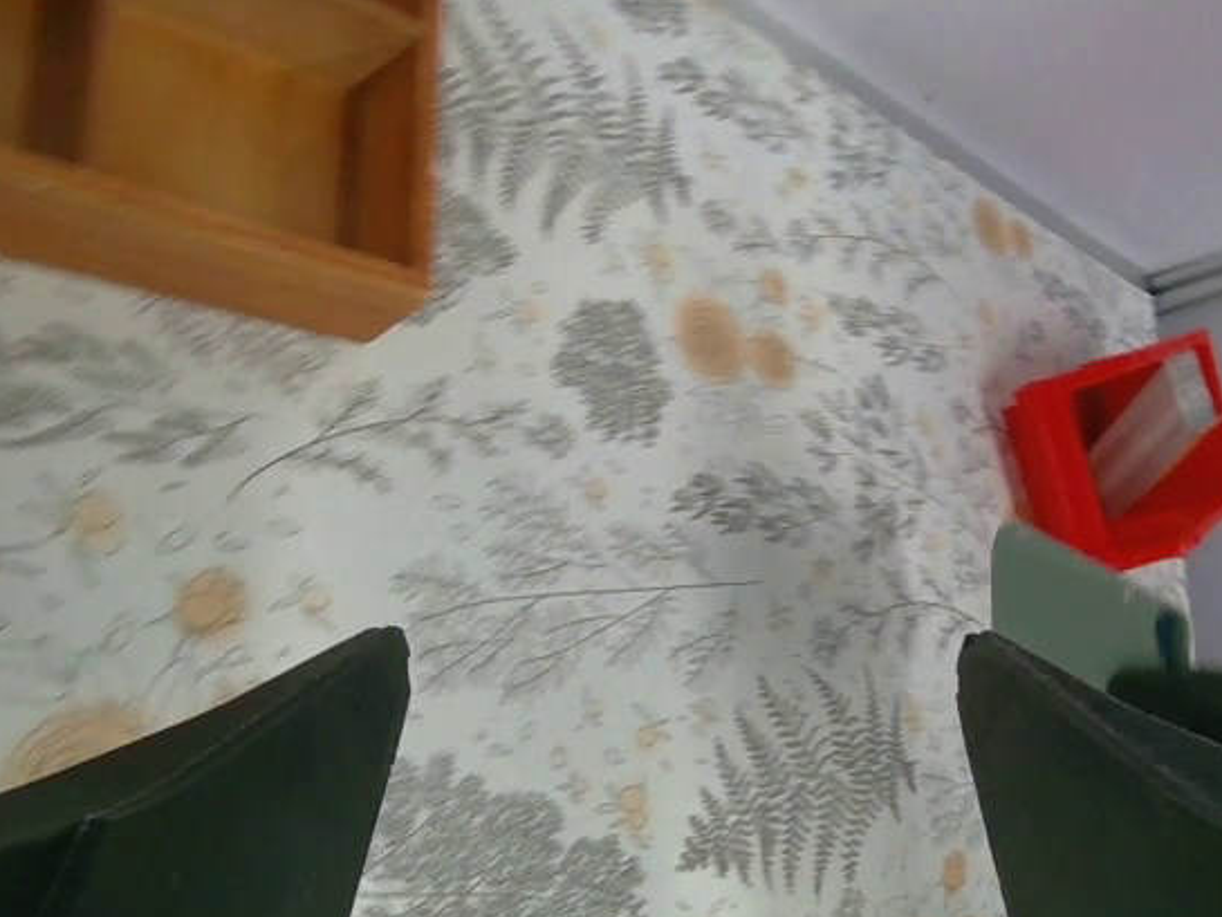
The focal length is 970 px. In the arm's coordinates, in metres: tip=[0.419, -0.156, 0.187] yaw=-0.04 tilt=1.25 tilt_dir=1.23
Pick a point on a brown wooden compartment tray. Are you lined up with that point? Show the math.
Brown wooden compartment tray: pixel (81, 189)
Where the gripper would land if lowered vertically: (266, 703)
Offset right in the image: about -0.074 m
Offset up in the image: about 0.113 m
Image right, in the arm's axes = (cos(yaw), sin(yaw)) = (cos(-0.04), sin(-0.04)) = (0.999, -0.040)
Image up, in the arm's axes = (-sin(yaw), cos(yaw)) = (0.040, 0.999)
Move = offset right * image right + offset up * image up = -0.074 * (0.999, -0.040) + 0.113 * (0.040, 0.999) = (-0.069, 0.116) m
New position = tip + move = (0.419, -0.156) + (-0.069, 0.116) = (0.350, -0.040) m
Length of the move = sqrt((-0.069)^2 + 0.116^2) = 0.135 m
Lined up (within 0.02 m)? 0.135 >= 0.02, so no
